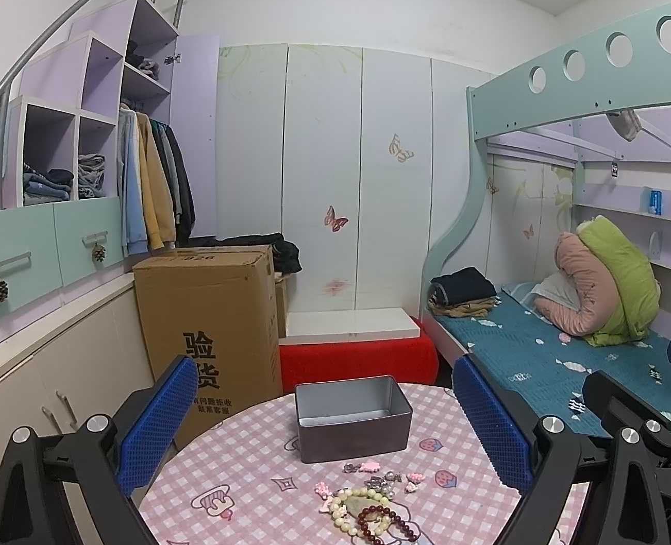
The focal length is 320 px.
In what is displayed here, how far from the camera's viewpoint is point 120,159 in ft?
3.077

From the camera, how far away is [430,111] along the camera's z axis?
5.077 feet

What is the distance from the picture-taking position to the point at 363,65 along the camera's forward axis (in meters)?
1.457

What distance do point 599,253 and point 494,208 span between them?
0.708 meters

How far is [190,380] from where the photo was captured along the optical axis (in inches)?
3.98

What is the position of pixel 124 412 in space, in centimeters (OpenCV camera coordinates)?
(-5.9, 4.0, 6.9)

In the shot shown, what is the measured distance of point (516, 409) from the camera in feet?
0.240

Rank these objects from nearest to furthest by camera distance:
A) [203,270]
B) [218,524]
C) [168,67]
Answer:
1. [218,524]
2. [203,270]
3. [168,67]

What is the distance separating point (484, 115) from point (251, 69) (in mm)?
1263

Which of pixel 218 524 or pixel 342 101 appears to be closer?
pixel 218 524

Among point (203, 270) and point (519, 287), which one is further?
point (519, 287)

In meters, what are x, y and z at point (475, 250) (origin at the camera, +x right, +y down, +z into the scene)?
(0.829, -0.130, 1.754)

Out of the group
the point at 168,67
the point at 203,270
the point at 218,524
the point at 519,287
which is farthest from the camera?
the point at 519,287

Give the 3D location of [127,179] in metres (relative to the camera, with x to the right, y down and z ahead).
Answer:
(-0.756, -0.338, 0.947)

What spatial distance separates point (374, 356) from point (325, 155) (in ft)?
3.369

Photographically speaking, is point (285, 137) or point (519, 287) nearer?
point (285, 137)

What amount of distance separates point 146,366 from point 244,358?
15.15 inches

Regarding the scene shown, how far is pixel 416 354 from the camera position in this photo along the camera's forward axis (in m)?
1.474

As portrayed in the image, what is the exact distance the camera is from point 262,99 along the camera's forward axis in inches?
57.20

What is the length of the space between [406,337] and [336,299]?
0.461 meters

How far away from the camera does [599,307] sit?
1.075 metres

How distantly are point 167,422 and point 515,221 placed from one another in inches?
80.90

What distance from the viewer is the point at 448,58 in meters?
1.478
